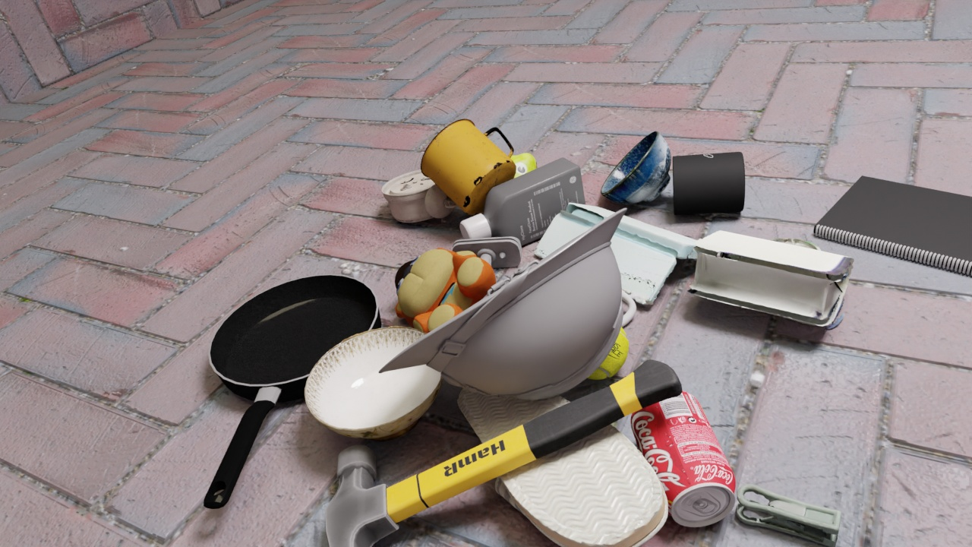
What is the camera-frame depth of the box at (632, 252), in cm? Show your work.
Opposite edges: (553, 218), (671, 273)
Actual span parallel to the image plane ~ 16.3 cm
Span in the image = sqrt((671 - 553)**2 + (273 - 218)**2) = 130 px
Focal length ~ 700 px
Depth = focal length * actual span / span in the image = 700 * 16.3 / 130 = 87.8 cm
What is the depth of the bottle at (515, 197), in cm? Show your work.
Opposite edges: (462, 237), (582, 184)
Actual span parallel to the image plane ~ 17.9 cm
Span in the image = sqrt((582 - 462)**2 + (237 - 184)**2) = 131 px
Depth = focal length * actual span / span in the image = 700 * 17.9 / 131 = 95.6 cm
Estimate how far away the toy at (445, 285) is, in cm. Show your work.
Opposite edges: (397, 315), (484, 259)
Actual span parallel to the image plane ~ 12.0 cm
Span in the image = sqrt((484 - 397)**2 + (315 - 259)**2) = 103 px
Depth = focal length * actual span / span in the image = 700 * 12.0 / 103 = 81.6 cm
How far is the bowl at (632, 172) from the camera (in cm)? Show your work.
Opposite edges: (662, 136), (605, 197)
Actual span parallel to the image plane ~ 11.7 cm
Span in the image = sqrt((662 - 605)**2 + (197 - 136)**2) = 83 px
Depth = focal length * actual span / span in the image = 700 * 11.7 / 83 = 98.7 cm
